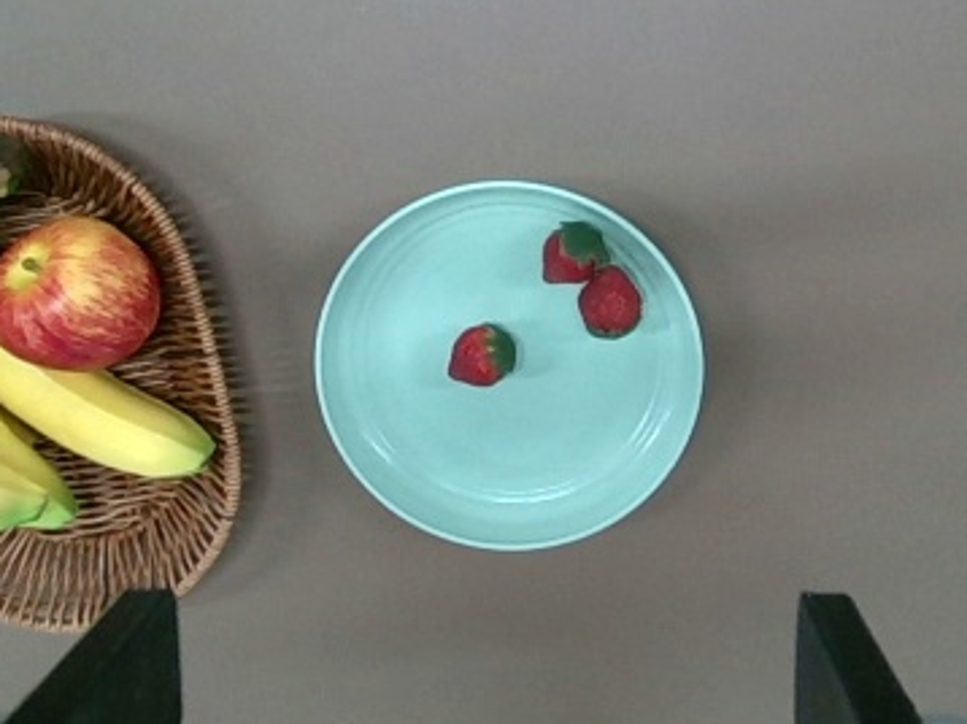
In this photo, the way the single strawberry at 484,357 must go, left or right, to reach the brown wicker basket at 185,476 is left.
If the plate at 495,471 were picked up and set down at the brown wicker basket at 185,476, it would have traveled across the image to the left.
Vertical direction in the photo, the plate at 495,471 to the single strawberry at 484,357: up.
